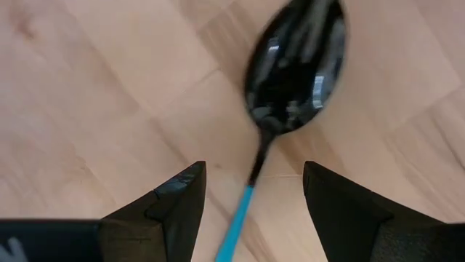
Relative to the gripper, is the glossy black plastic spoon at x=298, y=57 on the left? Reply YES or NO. NO
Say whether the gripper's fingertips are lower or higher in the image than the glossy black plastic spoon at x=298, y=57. lower
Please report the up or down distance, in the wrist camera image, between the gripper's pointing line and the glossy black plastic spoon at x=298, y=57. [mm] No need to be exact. 52 millimeters up
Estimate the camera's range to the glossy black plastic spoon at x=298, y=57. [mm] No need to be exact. about 98 millimeters
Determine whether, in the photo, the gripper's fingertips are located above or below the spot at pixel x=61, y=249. above
